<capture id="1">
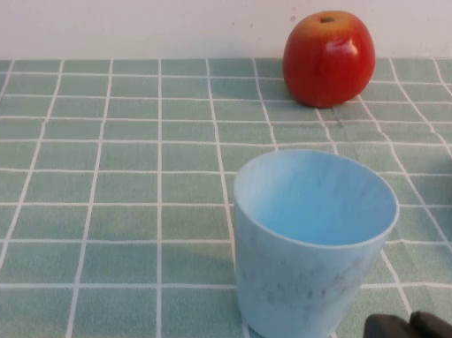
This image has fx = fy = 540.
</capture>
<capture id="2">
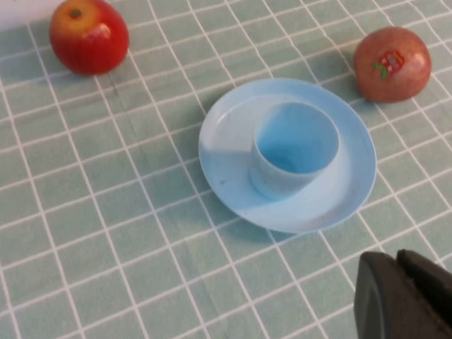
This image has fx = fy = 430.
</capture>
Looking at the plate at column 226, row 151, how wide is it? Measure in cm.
~19 cm
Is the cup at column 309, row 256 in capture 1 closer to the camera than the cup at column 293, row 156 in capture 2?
Yes
